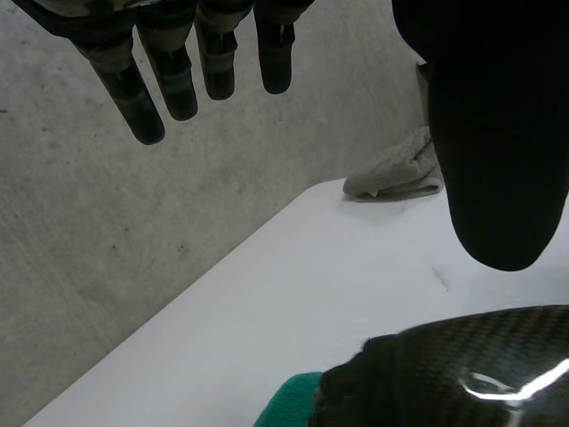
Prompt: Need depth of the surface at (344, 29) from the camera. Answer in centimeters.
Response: Around 121.1cm.

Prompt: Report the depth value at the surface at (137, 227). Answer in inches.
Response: It's about 26.4in away.

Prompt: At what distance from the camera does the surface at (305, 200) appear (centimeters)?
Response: Somewhere near 91.3cm.

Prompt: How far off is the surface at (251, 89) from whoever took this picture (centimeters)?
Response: Around 89.9cm.

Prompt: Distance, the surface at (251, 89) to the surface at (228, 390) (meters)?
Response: 0.734m or so.

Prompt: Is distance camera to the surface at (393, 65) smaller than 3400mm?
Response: yes

